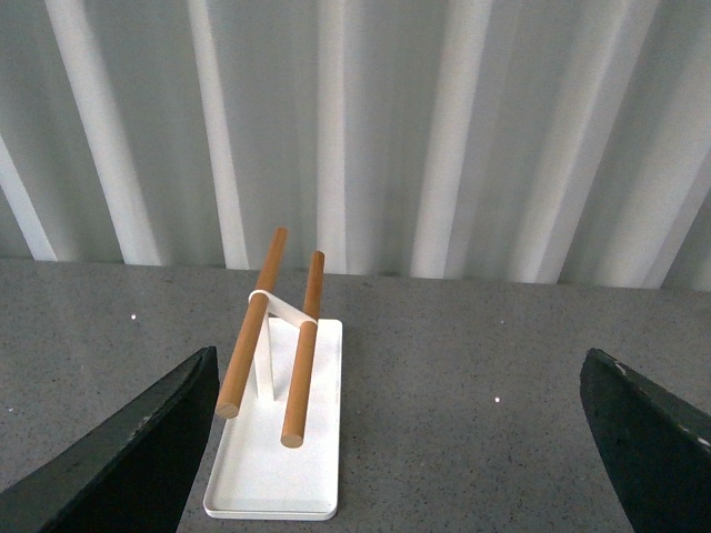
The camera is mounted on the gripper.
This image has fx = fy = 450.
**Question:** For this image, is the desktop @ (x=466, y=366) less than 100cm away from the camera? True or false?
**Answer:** True.

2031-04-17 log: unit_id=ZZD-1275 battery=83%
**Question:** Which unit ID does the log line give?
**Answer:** The log line gives the unit ID ZZD-1275.

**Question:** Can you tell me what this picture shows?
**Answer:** A white tray-like stand holding two wooden rods sits on a speckled dark grey surface in front of a pale grey curtain, with two dark gripper fingers at the sides.

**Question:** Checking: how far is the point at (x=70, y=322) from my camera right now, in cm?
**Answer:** 55.6cm.

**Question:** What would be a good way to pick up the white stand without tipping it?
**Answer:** Hold it by its base, keeping it level.

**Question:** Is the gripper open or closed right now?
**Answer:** The gripper is open.

